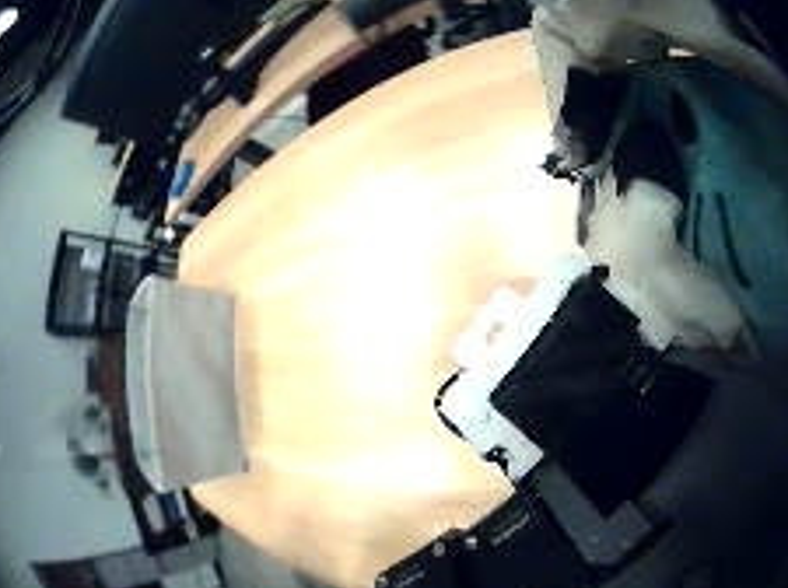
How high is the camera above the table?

around 0.245 metres

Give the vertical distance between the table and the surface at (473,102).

around 0.000 metres

